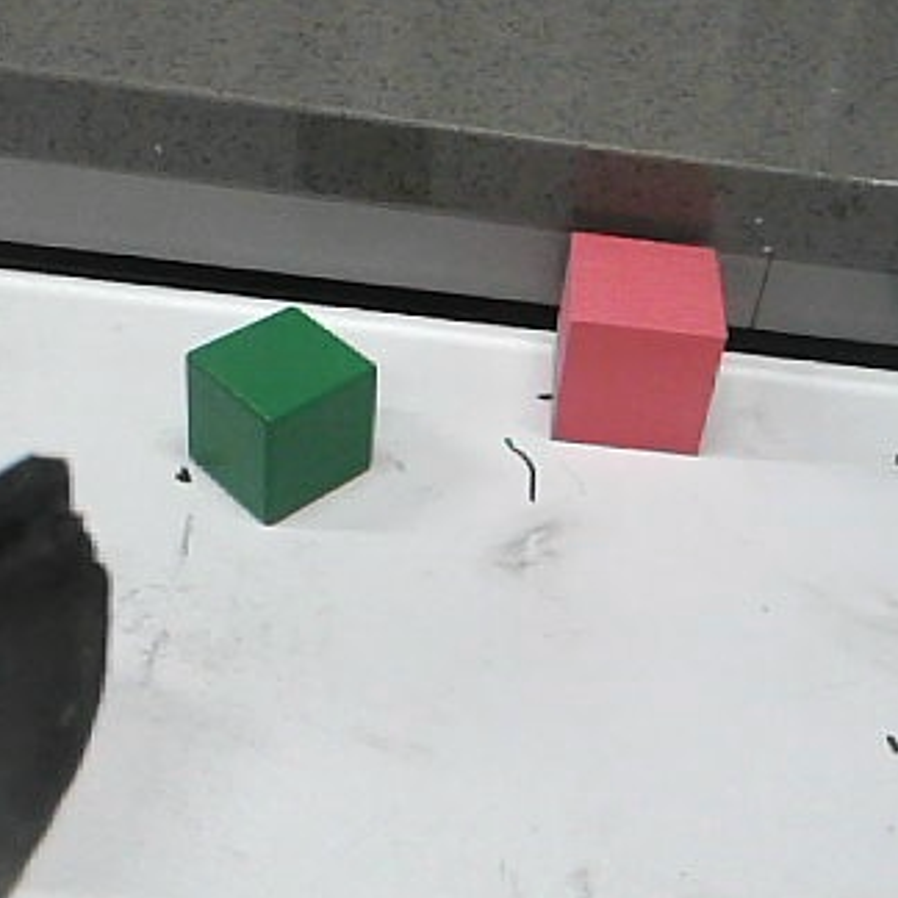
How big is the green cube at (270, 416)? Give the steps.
Physical size ≈ 7.5 cm
Endpoints: (192, 456), (373, 365)
Apparent size = √((373 - 192)² + (456 - 365)²) = 203 px
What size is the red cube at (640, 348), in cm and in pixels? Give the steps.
Physical size ≈ 8.3 cm
Endpoints: (629, 447), (652, 241)
Apparent size = √((652 - 629)² + (447 - 241)²) = 207 px
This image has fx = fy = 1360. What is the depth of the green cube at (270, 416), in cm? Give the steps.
Distance = focal length × physical size / apparent size = 1360 × 7.5 / 203 = 50.2 cm
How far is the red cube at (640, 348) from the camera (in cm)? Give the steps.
Distance = focal length × physical size / apparent size = 1360 × 8.3 / 207 = 54.5 cm
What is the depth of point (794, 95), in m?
0.601
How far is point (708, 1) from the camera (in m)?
0.676
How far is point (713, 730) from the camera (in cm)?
43.1
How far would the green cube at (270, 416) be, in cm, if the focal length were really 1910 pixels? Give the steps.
Distance = focal length × physical size / apparent size = 1910 × 7.5 / 203 = 70.6 cm
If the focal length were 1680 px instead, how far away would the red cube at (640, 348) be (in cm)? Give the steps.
Distance = focal length × physical size / apparent size = 1680 × 8.3 / 207 = 67.4 cm
